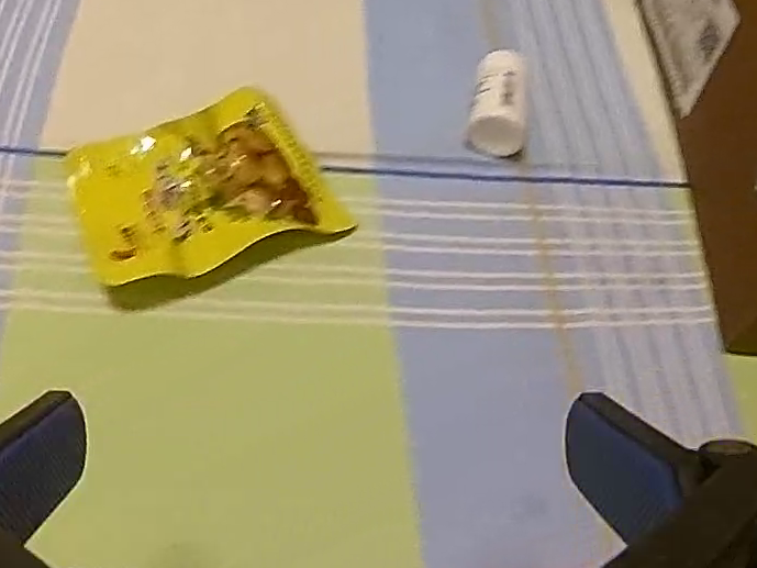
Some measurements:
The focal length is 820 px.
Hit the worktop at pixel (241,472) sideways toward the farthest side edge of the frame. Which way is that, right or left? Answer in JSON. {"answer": "right"}
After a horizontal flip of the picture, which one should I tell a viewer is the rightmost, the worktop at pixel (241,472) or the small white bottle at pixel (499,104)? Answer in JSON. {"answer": "the worktop"}
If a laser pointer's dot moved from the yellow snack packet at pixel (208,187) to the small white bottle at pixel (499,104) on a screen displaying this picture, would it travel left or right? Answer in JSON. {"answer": "right"}
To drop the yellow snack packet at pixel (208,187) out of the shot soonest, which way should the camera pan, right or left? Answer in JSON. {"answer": "right"}
